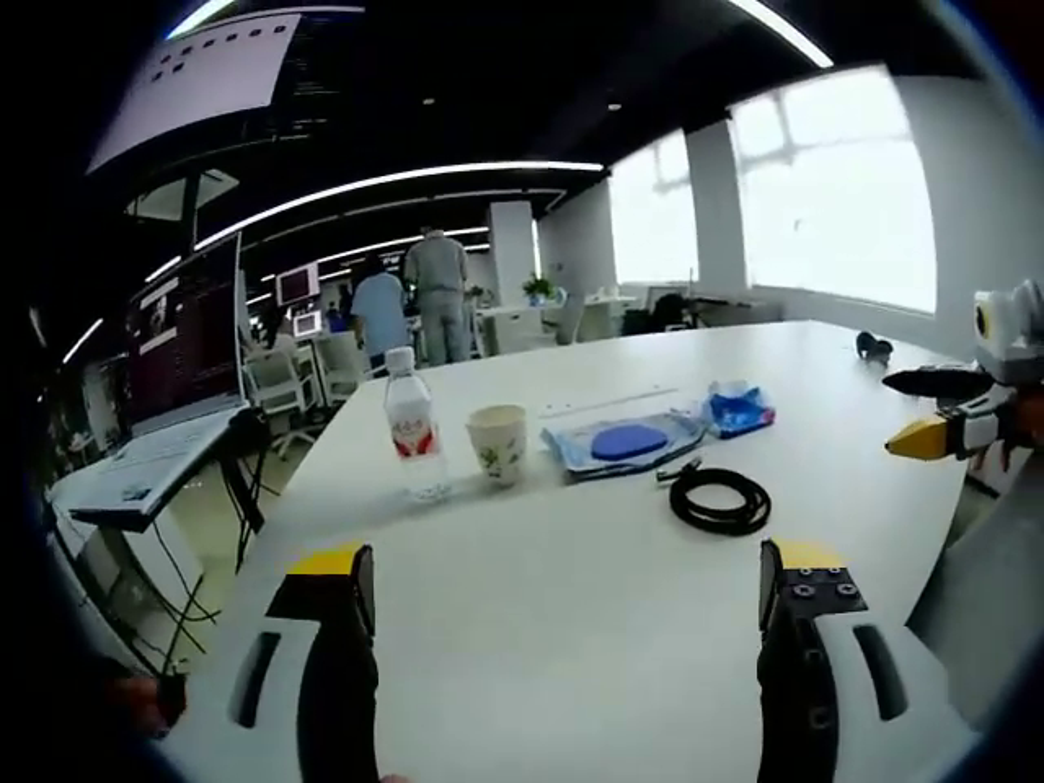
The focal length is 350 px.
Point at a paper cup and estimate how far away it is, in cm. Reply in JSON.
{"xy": [496, 444], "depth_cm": 37.6}
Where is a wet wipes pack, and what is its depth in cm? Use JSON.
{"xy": [628, 441], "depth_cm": 46.0}
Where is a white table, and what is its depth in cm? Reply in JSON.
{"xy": [540, 570], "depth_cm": 26.9}
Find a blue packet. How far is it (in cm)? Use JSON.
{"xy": [739, 408], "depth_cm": 50.6}
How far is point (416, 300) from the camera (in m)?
2.497
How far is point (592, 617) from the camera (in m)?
0.217
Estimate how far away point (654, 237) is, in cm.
368.7
